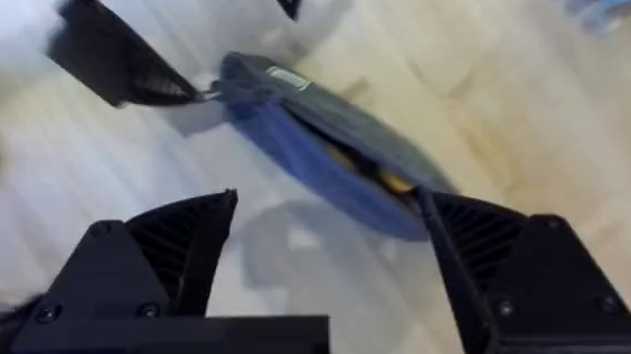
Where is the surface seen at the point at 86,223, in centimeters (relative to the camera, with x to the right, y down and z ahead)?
(-23.1, 4.7, 41.9)

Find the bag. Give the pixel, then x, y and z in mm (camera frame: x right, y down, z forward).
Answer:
(319, 147), at (3, -25, 349)

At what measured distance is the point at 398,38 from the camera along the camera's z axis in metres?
0.399

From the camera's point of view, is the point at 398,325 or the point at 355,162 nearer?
the point at 355,162

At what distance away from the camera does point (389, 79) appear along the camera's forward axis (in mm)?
400

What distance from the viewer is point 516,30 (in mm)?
389

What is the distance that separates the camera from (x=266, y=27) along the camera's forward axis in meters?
0.412

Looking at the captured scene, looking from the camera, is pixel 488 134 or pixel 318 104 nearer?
pixel 318 104

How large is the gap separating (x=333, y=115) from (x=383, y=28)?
120 millimetres

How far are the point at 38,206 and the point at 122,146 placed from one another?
0.104 m

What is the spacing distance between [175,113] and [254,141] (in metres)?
0.090

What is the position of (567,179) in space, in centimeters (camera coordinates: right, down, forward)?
(24.2, 0.2, 38.8)

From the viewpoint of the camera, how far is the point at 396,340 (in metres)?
0.399

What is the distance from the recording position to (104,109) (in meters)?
0.423

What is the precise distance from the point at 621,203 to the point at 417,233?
203 millimetres

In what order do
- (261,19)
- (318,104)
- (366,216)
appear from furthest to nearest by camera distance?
(261,19) → (366,216) → (318,104)

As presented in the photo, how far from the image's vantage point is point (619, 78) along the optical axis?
1.253 feet

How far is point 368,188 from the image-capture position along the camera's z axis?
0.355 m
